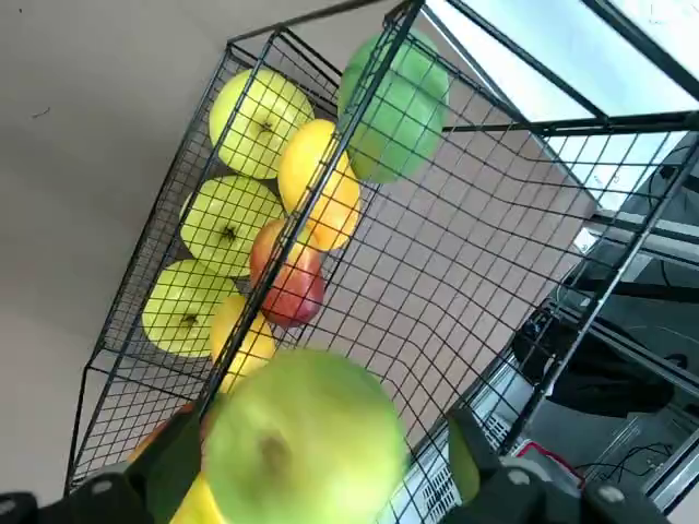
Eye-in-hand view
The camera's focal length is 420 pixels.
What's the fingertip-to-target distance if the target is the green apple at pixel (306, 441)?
1.5 cm
